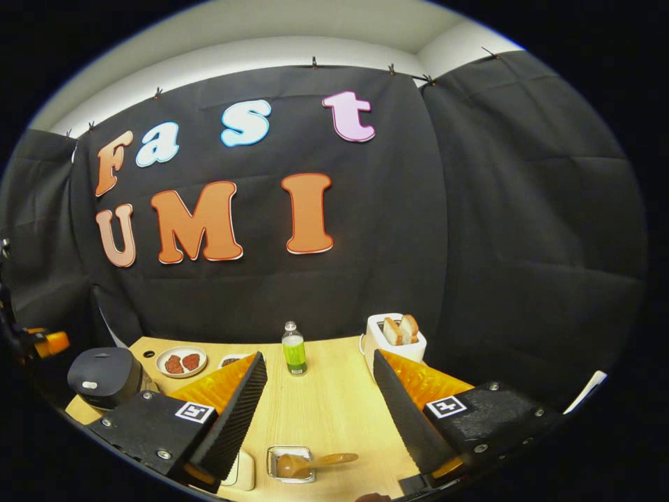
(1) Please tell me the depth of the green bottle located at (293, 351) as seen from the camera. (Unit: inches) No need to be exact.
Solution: 21 in
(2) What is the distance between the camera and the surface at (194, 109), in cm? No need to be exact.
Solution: 58 cm
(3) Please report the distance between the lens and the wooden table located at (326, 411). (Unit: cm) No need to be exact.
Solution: 39 cm
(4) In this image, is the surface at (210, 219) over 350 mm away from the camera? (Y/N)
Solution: Y
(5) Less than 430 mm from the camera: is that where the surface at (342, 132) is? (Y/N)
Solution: N
